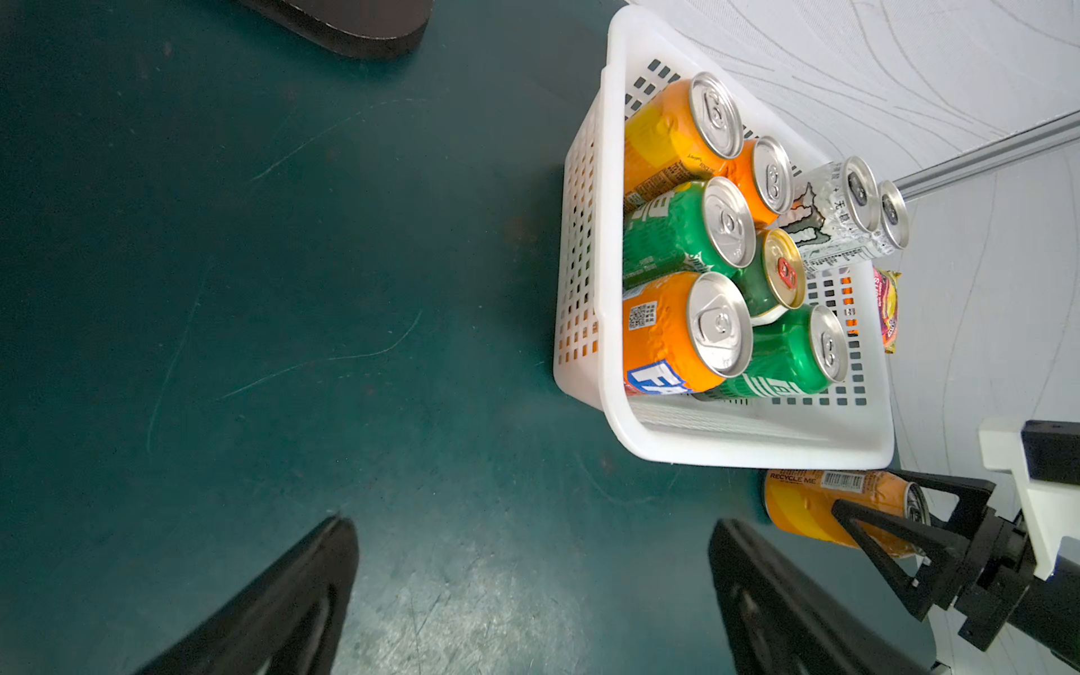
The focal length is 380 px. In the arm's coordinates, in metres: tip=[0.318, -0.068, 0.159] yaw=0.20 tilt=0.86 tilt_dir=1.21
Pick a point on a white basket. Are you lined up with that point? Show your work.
White basket: pixel (748, 450)
Where the gripper would land if lowered straight down: (399, 474)
Error right in the picture ≈ 0.179 m
Error up in the picture ≈ 0.011 m
Picture right, in the arm's axes = (cos(yaw), sin(yaw)) = (cos(0.20), sin(0.20)) = (0.980, 0.199)
Picture up, in the arm's axes = (-sin(yaw), cos(yaw)) = (-0.199, 0.980)
Move = error right · picture right + error up · picture up = 0.179 · (0.980, 0.199) + 0.011 · (-0.199, 0.980) = (0.173, 0.046) m
Target = tip + move = (0.318, -0.068) + (0.173, 0.046) = (0.491, -0.022) m
Distance to move = √(0.173² + 0.046²) = 0.179 m
Lined up (within 0.02 m)? 0.179 ≥ 0.02, so no
